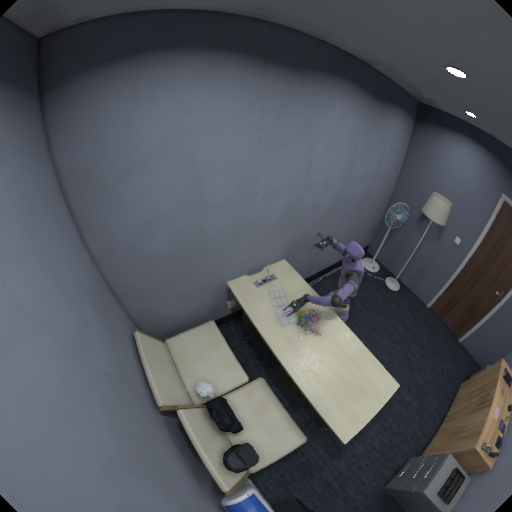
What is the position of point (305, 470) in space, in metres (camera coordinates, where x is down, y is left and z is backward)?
(1.869, -0.431, -1.116)

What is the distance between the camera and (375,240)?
3.136 metres

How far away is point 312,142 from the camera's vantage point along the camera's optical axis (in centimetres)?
132.7

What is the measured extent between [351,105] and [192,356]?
236.4cm

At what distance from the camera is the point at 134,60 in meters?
0.513

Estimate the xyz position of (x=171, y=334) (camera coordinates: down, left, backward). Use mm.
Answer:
(772, 831, -1863)

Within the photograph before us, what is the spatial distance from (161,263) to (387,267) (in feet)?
10.932

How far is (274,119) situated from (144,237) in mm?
1045

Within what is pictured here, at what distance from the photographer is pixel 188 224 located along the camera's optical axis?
4.092ft

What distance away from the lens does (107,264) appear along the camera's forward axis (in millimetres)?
1072

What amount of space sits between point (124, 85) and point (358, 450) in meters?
3.059

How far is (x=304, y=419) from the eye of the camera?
1.504 metres

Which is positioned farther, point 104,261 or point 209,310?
point 209,310

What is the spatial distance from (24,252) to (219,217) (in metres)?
1.117

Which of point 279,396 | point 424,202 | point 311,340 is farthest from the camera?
point 424,202

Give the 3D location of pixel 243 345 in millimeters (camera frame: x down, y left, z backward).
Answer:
(936, 131, -2068)

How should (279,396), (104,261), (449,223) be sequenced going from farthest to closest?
(449,223) → (279,396) → (104,261)

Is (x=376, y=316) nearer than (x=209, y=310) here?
No

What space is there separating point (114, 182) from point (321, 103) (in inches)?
53.85

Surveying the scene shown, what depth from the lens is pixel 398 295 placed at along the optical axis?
8.683 ft

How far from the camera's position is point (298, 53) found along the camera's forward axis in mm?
815

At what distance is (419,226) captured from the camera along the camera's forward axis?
7.711ft
